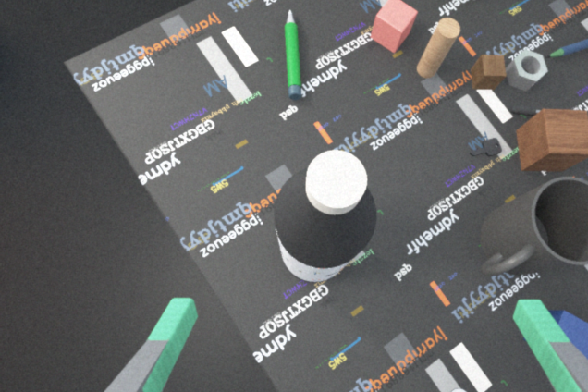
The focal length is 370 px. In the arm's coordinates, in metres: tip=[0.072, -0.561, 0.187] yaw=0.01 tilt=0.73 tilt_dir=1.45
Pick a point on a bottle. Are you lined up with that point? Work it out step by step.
Bottle: at (319, 229)
Where the gripper would land if lowered vertically: (314, 310)
Error right in the image ≈ -0.007 m
Error up in the image ≈ 0.045 m
Image right, in the arm's axes = (cos(yaw), sin(yaw)) = (cos(0.01), sin(0.01)) = (1.000, 0.010)
Image up, in the arm's axes = (-sin(yaw), cos(yaw)) = (-0.010, 1.000)
Move = error right × image right + error up × image up = -0.007 × (1.000, 0.010) + 0.045 × (-0.010, 1.000) = (-0.007, 0.045) m
New position = tip + move = (0.072, -0.561) + (-0.007, 0.045) = (0.065, -0.516) m
Distance to move = √((-0.007)² + 0.045²) = 0.046 m
Lined up (within 0.02 m)? 0.046 ≥ 0.02, so no
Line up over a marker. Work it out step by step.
Marker: at (292, 58)
Where the gripper would land if lowered vertically: (314, 310)
Error right in the image ≈ -0.028 m
Error up in the image ≈ 0.282 m
Image right, in the arm's axes = (cos(yaw), sin(yaw)) = (cos(0.01), sin(0.01)) = (1.000, 0.010)
Image up, in the arm's axes = (-sin(yaw), cos(yaw)) = (-0.010, 1.000)
Move = error right × image right + error up × image up = -0.028 × (1.000, 0.010) + 0.282 × (-0.010, 1.000) = (-0.031, 0.282) m
New position = tip + move = (0.072, -0.561) + (-0.031, 0.282) = (0.041, -0.279) m
Distance to move = √((-0.031)² + 0.282²) = 0.284 m
Already lined up (within 0.02 m)? 0.284 ≥ 0.02, so no
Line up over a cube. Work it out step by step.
Cube: at (555, 140)
Where the gripper would land if lowered vertically: (314, 310)
Error right in the image ≈ 0.252 m
Error up in the image ≈ 0.177 m
Image right, in the arm's axes = (cos(yaw), sin(yaw)) = (cos(0.01), sin(0.01)) = (1.000, 0.010)
Image up, in the arm's axes = (-sin(yaw), cos(yaw)) = (-0.010, 1.000)
Move = error right × image right + error up × image up = 0.252 × (1.000, 0.010) + 0.177 × (-0.010, 1.000) = (0.250, 0.180) m
New position = tip + move = (0.072, -0.561) + (0.250, 0.180) = (0.322, -0.381) m
Distance to move = √(0.250² + 0.180²) = 0.308 m
Already lined up (within 0.02 m)? 0.308 ≥ 0.02, so no
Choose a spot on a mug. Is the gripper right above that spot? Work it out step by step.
Mug: at (559, 223)
Where the gripper would land if lowered vertically: (314, 310)
Error right in the image ≈ 0.264 m
Error up in the image ≈ 0.094 m
Image right, in the arm's axes = (cos(yaw), sin(yaw)) = (cos(0.01), sin(0.01)) = (1.000, 0.010)
Image up, in the arm's axes = (-sin(yaw), cos(yaw)) = (-0.010, 1.000)
Move = error right × image right + error up × image up = 0.264 × (1.000, 0.010) + 0.094 × (-0.010, 1.000) = (0.263, 0.097) m
New position = tip + move = (0.072, -0.561) + (0.263, 0.097) = (0.335, -0.464) m
Distance to move = √(0.263² + 0.097²) = 0.280 m
Lined up (within 0.02 m)? 0.280 ≥ 0.02, so no
